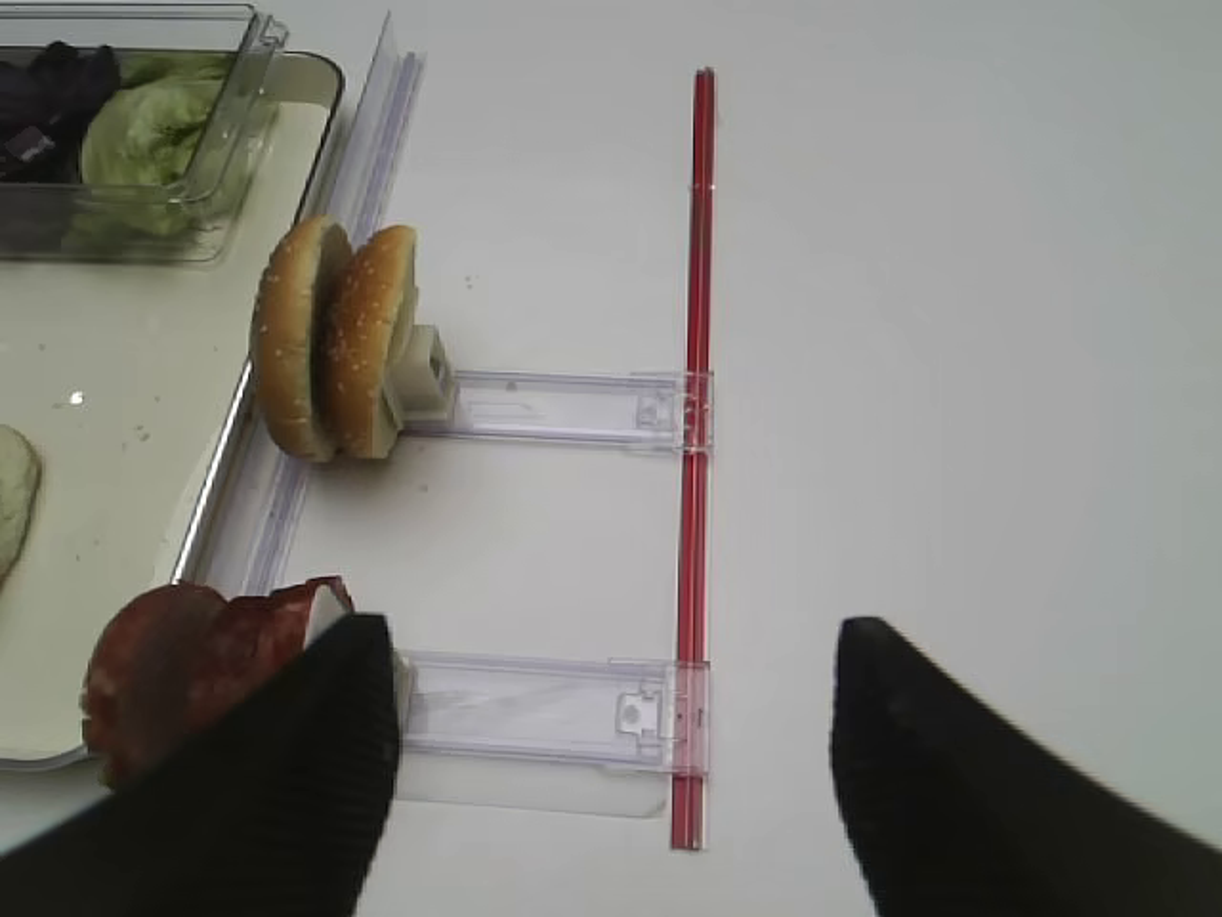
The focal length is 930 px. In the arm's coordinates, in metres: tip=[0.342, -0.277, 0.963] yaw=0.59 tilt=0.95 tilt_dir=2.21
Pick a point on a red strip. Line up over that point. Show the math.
Red strip: at (694, 524)
Going straight down, the gripper lands at: (652, 891)
Offset right in the picture: about 0.020 m
Offset up in the picture: about 0.130 m
Picture right, in the arm's axes = (cos(yaw), sin(yaw)) = (cos(0.59), sin(0.59)) = (0.831, 0.556)
Picture up, in the arm's axes = (-sin(yaw), cos(yaw)) = (-0.556, 0.831)
Move = offset right * picture right + offset up * picture up = 0.020 * (0.831, 0.556) + 0.130 * (-0.556, 0.831) = (-0.056, 0.119) m
Goal = tip + move = (0.342, -0.277) + (-0.056, 0.119) = (0.286, -0.158) m
Length of the move = sqrt((-0.056)^2 + 0.119^2) = 0.132 m
Lined up before moving (within 0.02 m)? 0.132 >= 0.02, so no
